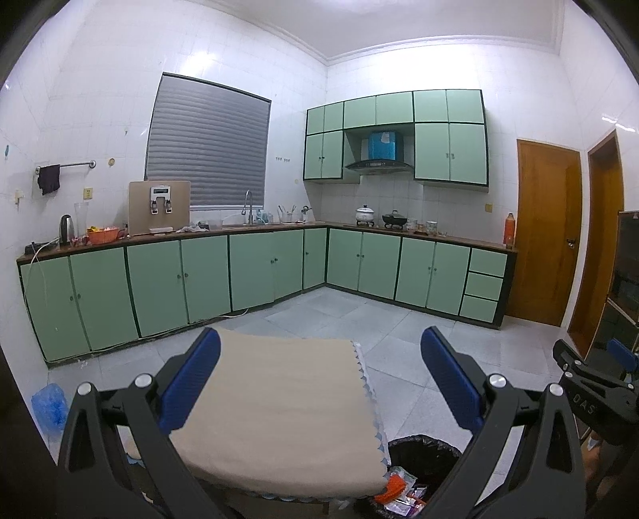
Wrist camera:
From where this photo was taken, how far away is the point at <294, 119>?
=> 288.4 centimeters.
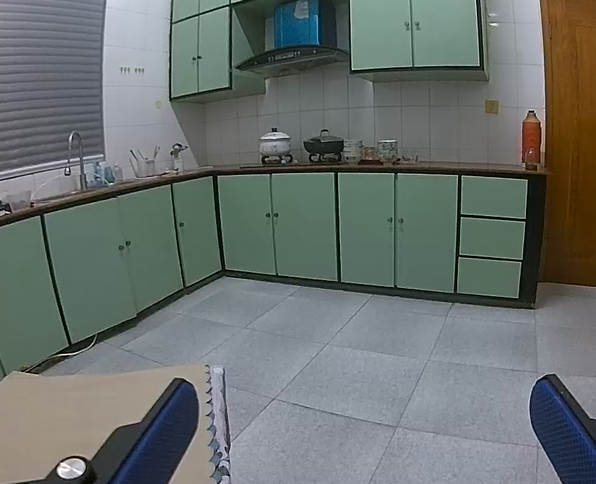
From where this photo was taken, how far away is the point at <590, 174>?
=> 213.9 centimeters.
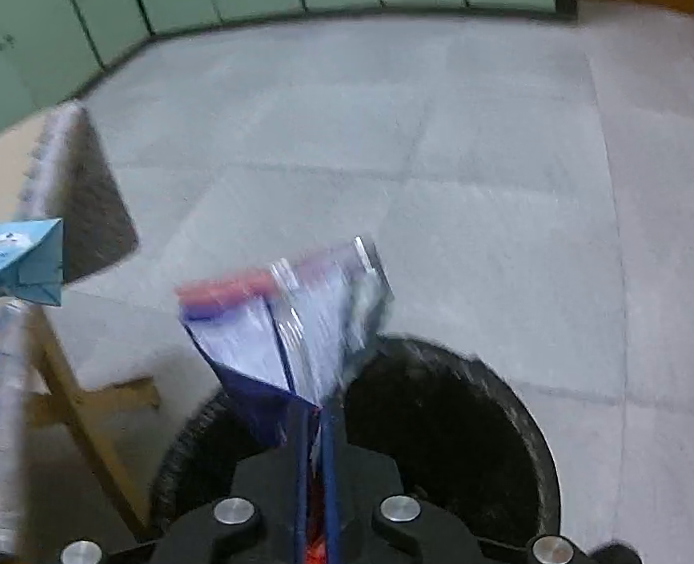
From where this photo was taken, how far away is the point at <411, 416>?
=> 46.0 centimeters.
